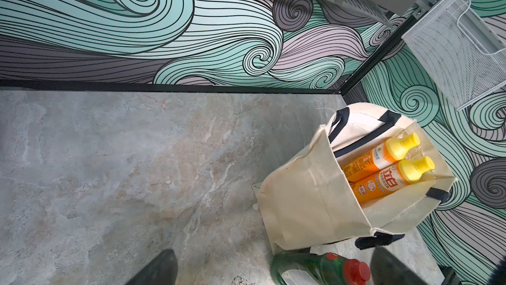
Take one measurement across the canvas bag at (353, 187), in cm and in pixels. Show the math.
Actual span ~ 40.1 cm
Edges: (282, 249), (422, 129)
Span in the image = sqrt((422 - 282)**2 + (249 - 129)**2) = 184 px
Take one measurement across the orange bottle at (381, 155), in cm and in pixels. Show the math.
Actual span ~ 5.3 cm
Edges: (377, 146), (387, 166)
Span in the image = sqrt((387 - 377)**2 + (166 - 146)**2) = 22 px
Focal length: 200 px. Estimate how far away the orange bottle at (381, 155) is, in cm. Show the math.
Depth = focal length * actual span / span in the image = 200 * 5.3 / 22 = 48.2 cm
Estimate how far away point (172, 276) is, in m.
0.090
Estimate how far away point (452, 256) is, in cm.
66.7
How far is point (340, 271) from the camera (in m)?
0.271
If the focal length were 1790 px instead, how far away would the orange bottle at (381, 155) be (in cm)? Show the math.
Depth = focal length * actual span / span in the image = 1790 * 5.3 / 22 = 431.2 cm
